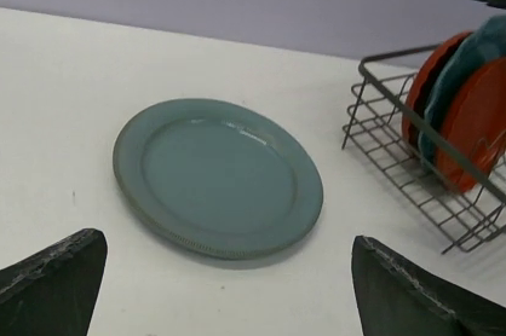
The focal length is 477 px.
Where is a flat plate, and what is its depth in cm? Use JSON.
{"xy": [226, 248], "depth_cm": 42.9}
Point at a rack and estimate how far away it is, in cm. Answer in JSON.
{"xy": [485, 180], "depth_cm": 44.8}
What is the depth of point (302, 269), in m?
0.456
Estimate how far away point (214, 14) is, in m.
0.676
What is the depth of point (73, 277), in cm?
12.5
